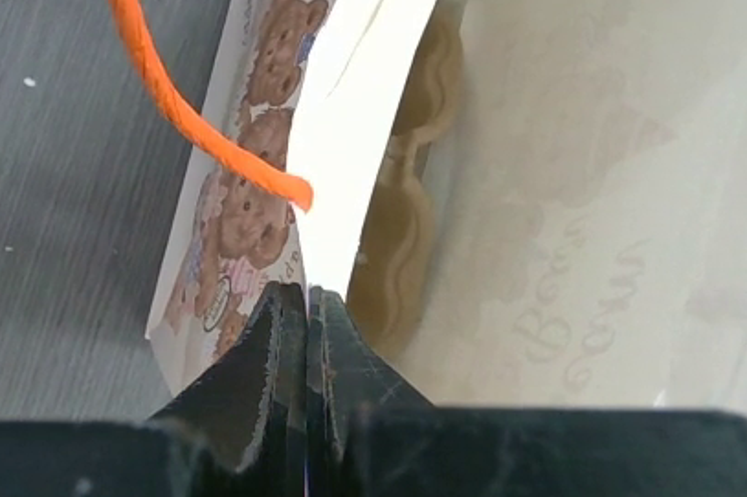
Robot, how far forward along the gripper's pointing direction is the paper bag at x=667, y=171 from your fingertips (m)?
Approx. 0.076m
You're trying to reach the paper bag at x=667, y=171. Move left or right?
Right
